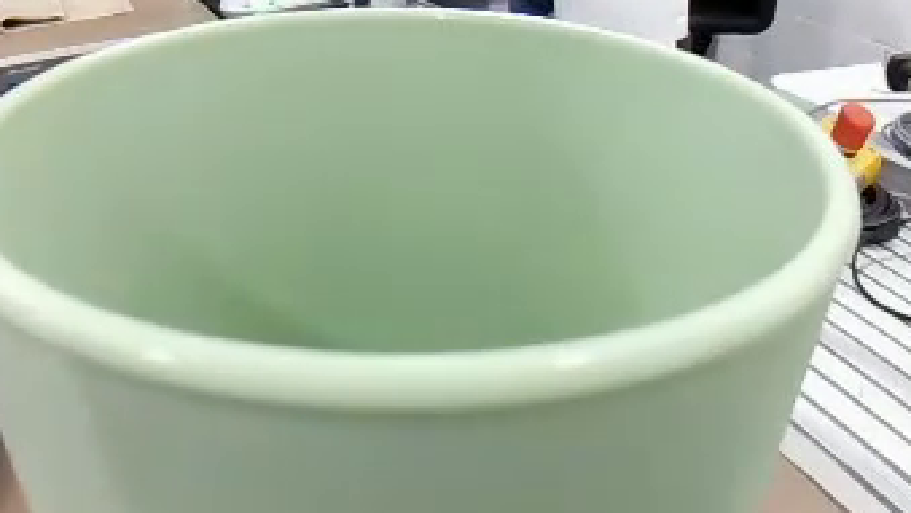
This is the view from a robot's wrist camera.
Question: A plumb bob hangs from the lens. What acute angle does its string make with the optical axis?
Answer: about 65 deg

